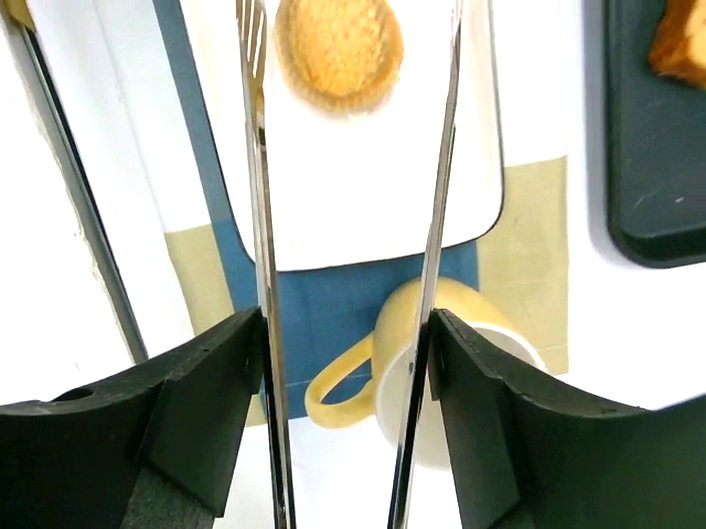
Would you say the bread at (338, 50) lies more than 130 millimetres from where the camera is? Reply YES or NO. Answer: YES.
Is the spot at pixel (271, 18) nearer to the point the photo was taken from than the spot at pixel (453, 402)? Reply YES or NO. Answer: NO.
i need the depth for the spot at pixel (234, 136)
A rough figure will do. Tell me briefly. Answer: Somewhere near 238 millimetres.
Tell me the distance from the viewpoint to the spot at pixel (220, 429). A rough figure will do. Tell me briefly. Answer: It's 108 millimetres away.
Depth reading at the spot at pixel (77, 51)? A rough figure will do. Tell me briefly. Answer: The camera is 241 millimetres from the spot at pixel (77, 51).
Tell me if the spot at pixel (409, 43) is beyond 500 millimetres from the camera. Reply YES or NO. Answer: NO.
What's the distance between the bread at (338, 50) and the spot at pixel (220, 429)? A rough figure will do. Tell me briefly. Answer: They're about 173 millimetres apart.
